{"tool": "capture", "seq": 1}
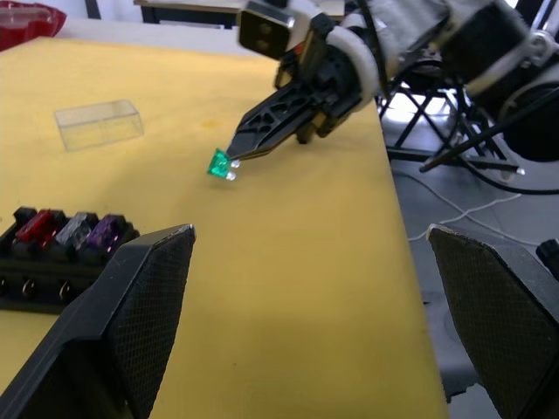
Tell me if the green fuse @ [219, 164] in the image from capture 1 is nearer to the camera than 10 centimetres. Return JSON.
{"estimate": false}

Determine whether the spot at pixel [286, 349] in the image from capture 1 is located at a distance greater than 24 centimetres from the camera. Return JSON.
{"estimate": false}

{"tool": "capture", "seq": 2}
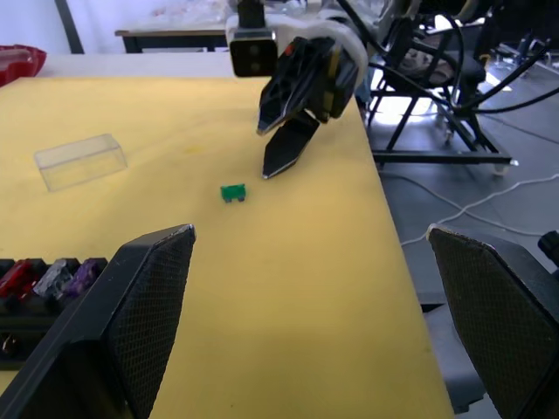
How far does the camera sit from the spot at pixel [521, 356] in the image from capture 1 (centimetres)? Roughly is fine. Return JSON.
{"estimate_cm": 6}

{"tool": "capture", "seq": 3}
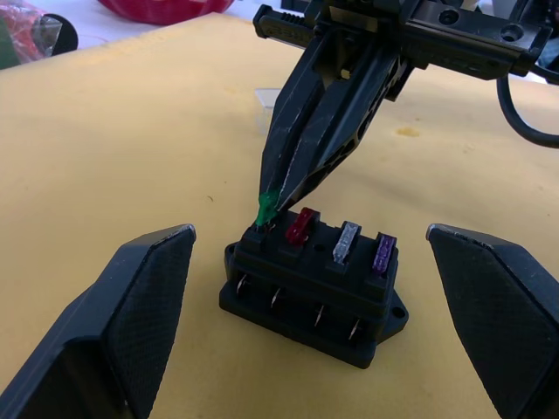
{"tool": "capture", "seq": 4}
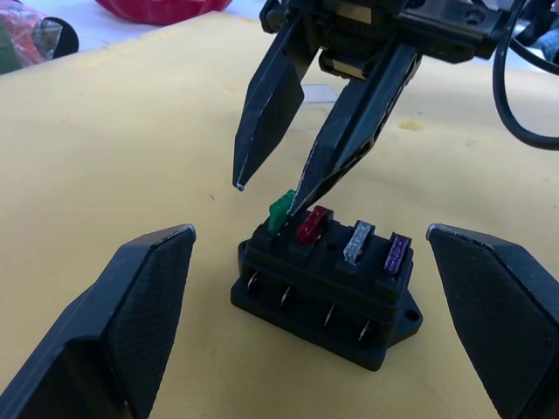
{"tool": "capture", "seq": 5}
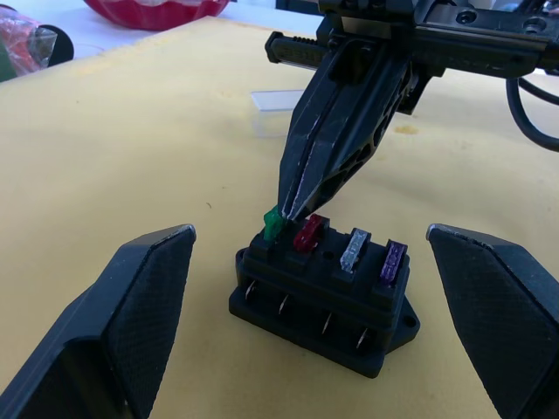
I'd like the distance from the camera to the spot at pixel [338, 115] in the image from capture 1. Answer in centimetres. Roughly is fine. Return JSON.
{"estimate_cm": 25}

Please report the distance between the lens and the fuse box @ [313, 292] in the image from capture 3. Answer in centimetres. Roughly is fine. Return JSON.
{"estimate_cm": 13}

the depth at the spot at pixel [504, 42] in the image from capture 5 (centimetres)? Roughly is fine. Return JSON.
{"estimate_cm": 11}

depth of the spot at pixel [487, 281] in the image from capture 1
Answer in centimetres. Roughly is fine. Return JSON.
{"estimate_cm": 7}

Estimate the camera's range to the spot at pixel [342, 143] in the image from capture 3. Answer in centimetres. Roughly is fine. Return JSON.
{"estimate_cm": 12}

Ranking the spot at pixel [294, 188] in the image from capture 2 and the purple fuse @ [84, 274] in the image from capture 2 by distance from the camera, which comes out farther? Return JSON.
{"estimate": "spot at pixel [294, 188] in the image from capture 2"}

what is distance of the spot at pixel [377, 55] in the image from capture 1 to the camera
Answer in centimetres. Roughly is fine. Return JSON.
{"estimate_cm": 24}

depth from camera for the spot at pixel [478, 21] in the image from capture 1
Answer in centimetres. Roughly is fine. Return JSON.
{"estimate_cm": 26}

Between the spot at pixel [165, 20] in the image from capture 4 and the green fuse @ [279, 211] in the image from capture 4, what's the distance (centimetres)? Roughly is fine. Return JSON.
{"estimate_cm": 52}

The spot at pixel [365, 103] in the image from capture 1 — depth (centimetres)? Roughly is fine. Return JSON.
{"estimate_cm": 26}

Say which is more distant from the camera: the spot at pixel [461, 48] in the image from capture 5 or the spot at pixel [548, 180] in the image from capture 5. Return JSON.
{"estimate": "spot at pixel [548, 180] in the image from capture 5"}

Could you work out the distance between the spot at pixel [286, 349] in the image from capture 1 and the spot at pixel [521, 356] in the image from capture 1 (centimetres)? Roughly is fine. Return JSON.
{"estimate_cm": 11}

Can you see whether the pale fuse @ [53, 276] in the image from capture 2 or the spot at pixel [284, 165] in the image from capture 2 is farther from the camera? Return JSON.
{"estimate": "spot at pixel [284, 165] in the image from capture 2"}

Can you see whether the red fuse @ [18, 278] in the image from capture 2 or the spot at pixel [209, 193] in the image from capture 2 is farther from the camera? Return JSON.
{"estimate": "spot at pixel [209, 193] in the image from capture 2"}

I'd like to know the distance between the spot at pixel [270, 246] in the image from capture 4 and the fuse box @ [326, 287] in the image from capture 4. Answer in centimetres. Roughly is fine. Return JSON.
{"estimate_cm": 3}

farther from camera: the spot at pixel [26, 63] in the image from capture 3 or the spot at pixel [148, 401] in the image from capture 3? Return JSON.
{"estimate": "spot at pixel [26, 63] in the image from capture 3"}

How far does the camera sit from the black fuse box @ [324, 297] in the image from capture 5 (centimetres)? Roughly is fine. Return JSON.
{"estimate_cm": 13}

